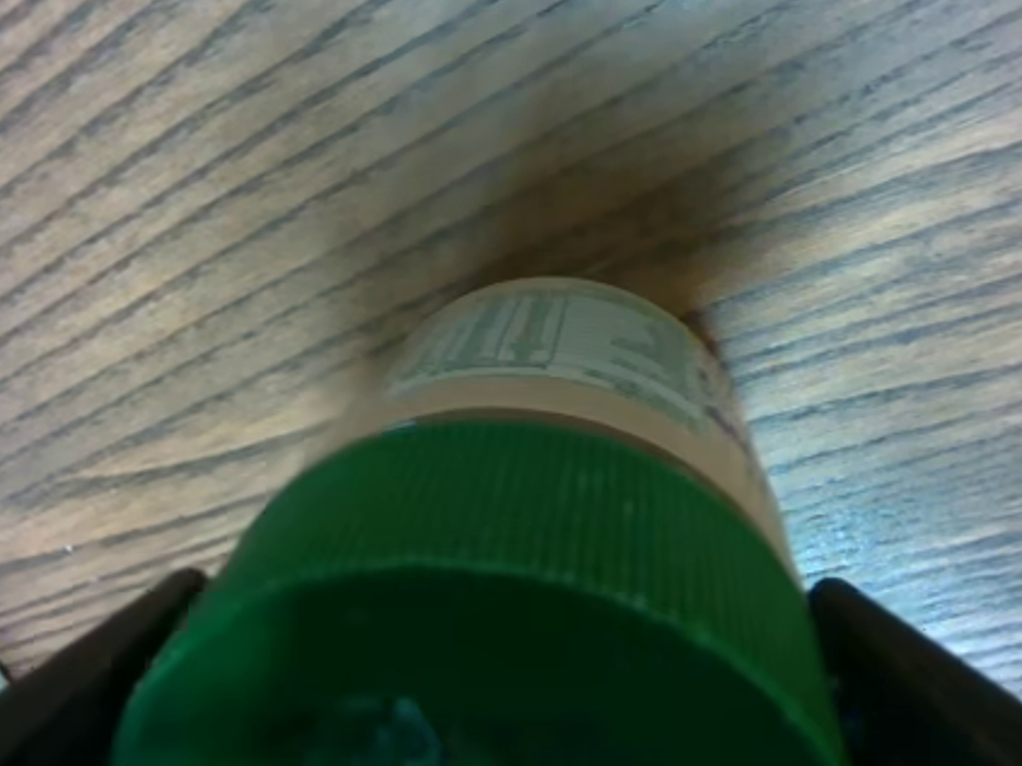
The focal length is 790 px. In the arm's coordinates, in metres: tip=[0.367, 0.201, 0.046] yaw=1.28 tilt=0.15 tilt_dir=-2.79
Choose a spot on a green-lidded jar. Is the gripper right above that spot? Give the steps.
Green-lidded jar: at (506, 595)
Spot straight below the gripper: (555, 430)
Offset right in the picture ≈ 0.002 m
Offset up in the picture ≈ 0.026 m (measured in the arm's xy plane; from this camera angle, the point appears below the landing spot)
Picture right, in the arm's axes = (cos(yaw), sin(yaw)) = (cos(1.28), sin(1.28)) = (0.287, 0.958)
Picture up, in the arm's axes = (-sin(yaw), cos(yaw)) = (-0.958, 0.287)
Move = offset right × picture right + offset up × picture up = 0.002 × (0.287, 0.958) + 0.026 × (-0.958, 0.287) = (-0.024, 0.009) m
Target = tip + move = (0.367, 0.201) + (-0.024, 0.009) = (0.343, 0.210) m
Distance to move = √((-0.024)² + 0.009²) = 0.026 m
Lined up (within 0.02 m)? 0.026 ≥ 0.02, so no
